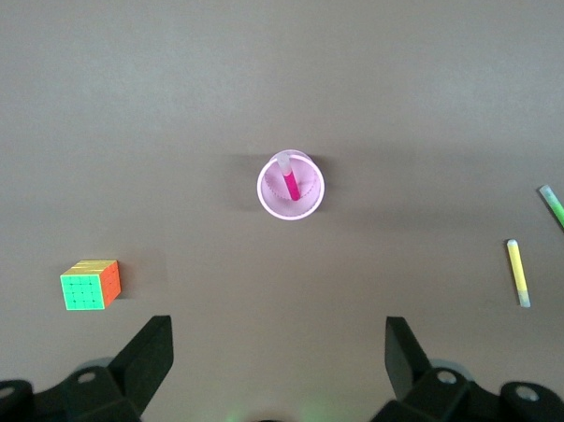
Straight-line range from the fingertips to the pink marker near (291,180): 36.6 cm.
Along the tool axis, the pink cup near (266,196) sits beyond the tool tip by 36.1 cm.
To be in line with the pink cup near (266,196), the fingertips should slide 4.2 cm to the left.
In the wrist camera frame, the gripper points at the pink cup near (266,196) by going up.
